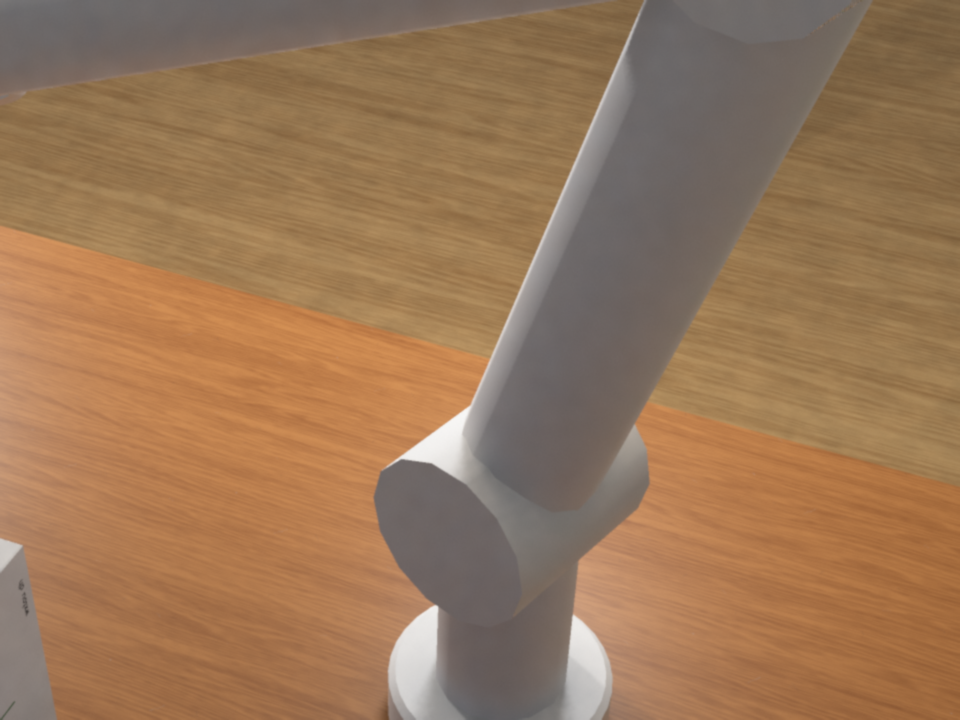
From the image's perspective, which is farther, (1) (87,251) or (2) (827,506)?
(1) (87,251)

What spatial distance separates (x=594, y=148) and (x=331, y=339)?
58.9cm

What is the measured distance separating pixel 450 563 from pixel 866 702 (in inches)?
11.88

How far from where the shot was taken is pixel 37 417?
112.3 cm

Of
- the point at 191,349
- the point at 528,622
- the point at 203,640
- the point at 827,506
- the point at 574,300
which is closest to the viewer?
the point at 574,300

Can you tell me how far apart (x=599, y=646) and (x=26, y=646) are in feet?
1.051

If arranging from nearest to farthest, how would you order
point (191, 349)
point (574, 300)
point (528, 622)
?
point (574, 300), point (528, 622), point (191, 349)

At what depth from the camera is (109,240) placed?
2.805 metres

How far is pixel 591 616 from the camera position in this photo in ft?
3.273

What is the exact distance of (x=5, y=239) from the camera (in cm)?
128.9

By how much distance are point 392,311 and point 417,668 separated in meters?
1.782

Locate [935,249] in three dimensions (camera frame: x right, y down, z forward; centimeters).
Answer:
(81.0, -19.7, 287.9)

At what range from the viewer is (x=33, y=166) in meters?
2.981

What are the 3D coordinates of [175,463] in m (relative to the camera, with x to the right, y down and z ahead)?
(-0.205, 0.070, 1.092)

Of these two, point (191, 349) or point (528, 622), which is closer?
point (528, 622)

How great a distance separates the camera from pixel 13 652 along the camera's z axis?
2.654 ft

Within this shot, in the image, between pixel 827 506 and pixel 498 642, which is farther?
pixel 827 506

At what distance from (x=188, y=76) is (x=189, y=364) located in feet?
7.220

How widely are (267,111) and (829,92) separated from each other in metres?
1.143

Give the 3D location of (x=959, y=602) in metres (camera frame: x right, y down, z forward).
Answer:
(0.302, 0.153, 1.018)

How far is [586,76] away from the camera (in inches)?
130.99

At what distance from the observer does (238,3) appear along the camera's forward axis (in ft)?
2.097

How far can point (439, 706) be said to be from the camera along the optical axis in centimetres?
89.4
